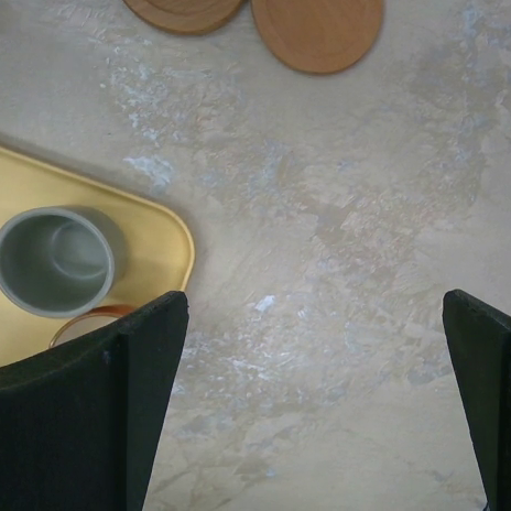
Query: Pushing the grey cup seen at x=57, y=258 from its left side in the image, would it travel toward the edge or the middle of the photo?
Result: the middle
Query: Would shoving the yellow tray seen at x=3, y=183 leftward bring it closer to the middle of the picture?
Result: no
